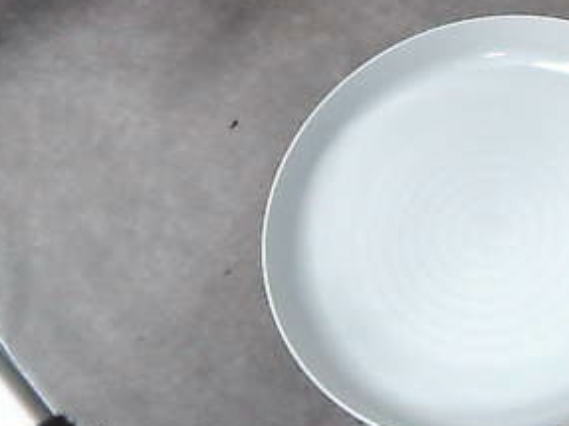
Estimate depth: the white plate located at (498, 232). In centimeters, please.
Roughly 35.9cm
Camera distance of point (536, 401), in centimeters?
Roughly 32.5cm
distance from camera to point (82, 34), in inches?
Roughly 19.8in
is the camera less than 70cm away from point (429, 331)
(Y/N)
Y
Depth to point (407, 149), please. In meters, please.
Roughly 0.390m
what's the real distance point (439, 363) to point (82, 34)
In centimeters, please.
Roughly 28.0cm
